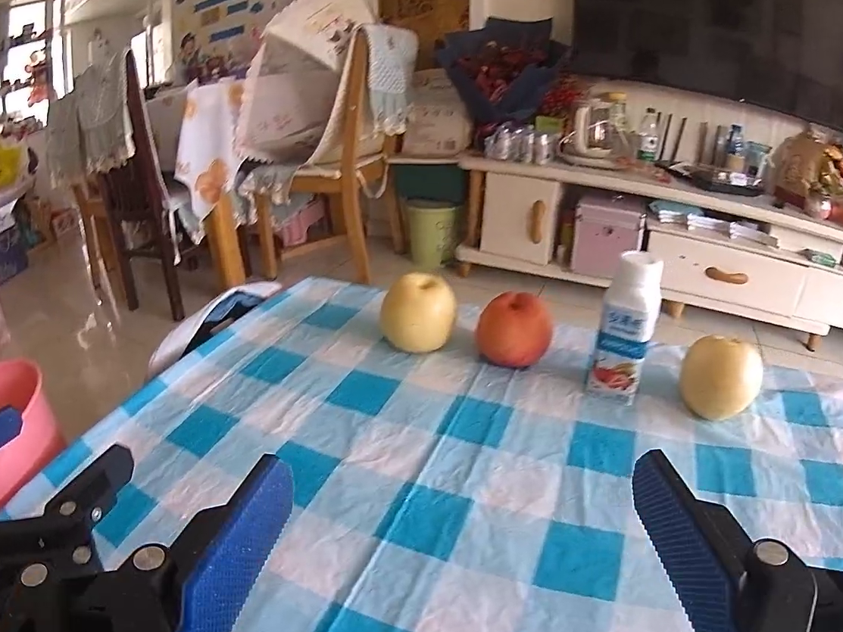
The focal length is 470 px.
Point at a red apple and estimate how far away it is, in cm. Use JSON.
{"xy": [516, 322], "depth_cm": 44.1}
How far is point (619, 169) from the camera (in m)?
1.389
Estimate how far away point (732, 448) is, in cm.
36.0
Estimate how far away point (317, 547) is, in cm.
28.0
